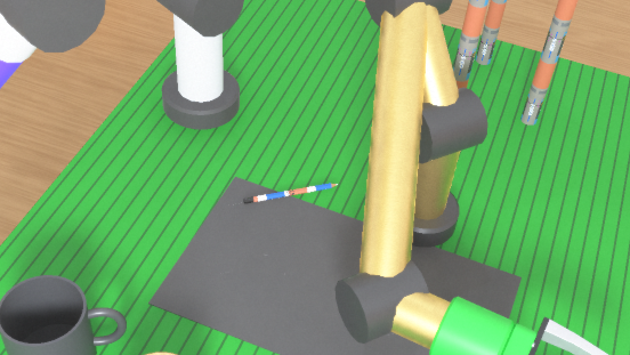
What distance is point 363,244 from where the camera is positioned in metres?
0.930

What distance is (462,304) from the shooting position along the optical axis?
88.7 centimetres

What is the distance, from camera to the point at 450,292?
105.5 cm

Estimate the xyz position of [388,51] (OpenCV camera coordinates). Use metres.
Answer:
(0.081, -0.138, 0.956)

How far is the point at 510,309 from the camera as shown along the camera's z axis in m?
1.043

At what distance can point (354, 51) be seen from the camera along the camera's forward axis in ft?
4.516

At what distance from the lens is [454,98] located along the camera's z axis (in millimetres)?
986

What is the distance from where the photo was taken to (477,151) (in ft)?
4.058

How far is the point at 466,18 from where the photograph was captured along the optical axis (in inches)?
43.17

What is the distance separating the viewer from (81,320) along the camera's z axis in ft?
2.923

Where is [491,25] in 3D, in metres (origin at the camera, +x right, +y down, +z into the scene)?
(0.270, -0.233, 1.323)
